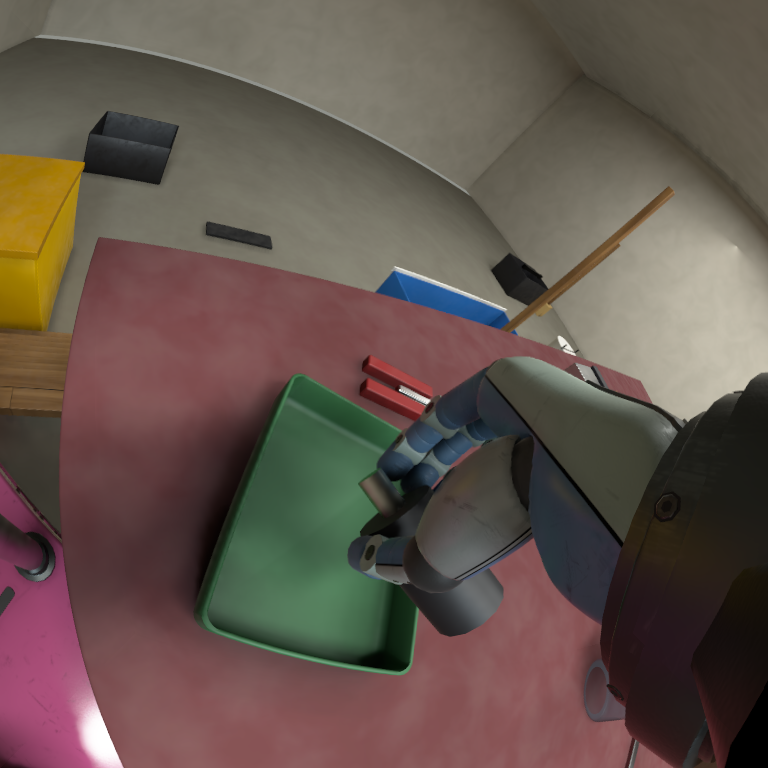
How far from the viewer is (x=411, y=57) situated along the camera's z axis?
359.5 centimetres

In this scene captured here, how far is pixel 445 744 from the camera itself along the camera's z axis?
0.180 meters

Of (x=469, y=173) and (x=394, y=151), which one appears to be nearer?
(x=394, y=151)

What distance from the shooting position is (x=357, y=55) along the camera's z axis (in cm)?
341.8

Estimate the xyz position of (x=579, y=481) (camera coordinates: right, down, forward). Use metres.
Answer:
(0.033, 0.016, 0.055)

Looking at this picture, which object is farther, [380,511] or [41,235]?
[41,235]

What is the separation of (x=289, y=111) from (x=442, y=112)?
2.585 m

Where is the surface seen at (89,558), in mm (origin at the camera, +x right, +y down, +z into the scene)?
(-159, 94, 138)

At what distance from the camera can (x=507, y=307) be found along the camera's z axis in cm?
342.2

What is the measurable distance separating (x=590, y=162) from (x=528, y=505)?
618.7cm

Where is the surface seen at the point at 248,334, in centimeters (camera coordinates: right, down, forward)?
(-11.3, -4.1, 29.2)

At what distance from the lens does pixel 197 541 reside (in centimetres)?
18.4

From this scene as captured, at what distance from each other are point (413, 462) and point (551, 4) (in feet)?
19.225

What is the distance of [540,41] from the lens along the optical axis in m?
3.493

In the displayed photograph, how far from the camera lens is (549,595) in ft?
1.106

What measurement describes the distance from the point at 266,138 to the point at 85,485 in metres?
3.211

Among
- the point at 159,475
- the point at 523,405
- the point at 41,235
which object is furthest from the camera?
the point at 41,235

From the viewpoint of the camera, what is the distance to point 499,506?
0.071 metres

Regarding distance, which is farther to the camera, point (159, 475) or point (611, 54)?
point (611, 54)

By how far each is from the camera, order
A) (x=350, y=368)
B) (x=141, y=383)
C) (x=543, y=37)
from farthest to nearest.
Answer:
(x=543, y=37)
(x=350, y=368)
(x=141, y=383)

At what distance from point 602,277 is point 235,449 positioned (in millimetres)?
5282

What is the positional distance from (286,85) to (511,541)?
5.364 m

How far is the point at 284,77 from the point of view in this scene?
3429 mm
